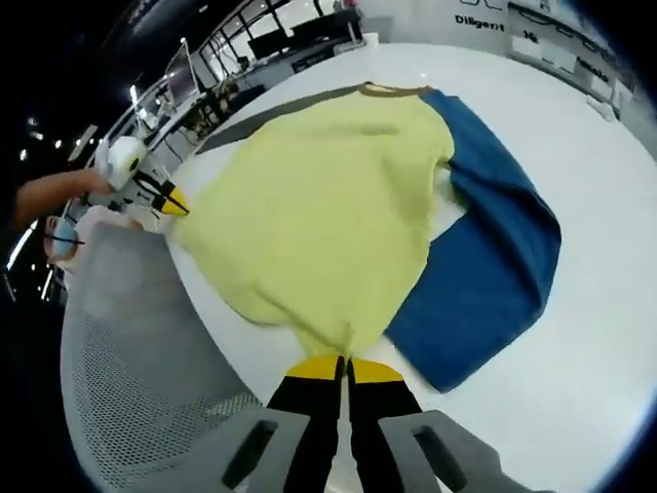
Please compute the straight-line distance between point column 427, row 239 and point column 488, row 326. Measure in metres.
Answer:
0.076 m
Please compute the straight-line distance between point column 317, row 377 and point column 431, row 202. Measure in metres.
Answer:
0.148 m
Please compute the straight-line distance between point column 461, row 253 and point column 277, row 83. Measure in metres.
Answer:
2.523 m
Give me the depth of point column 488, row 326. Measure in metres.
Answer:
0.111 m
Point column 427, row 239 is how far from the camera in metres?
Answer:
0.151 m
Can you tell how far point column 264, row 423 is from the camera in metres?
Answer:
0.052 m
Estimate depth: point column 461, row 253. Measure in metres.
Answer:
0.139 m
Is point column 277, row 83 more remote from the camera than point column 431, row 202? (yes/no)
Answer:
yes
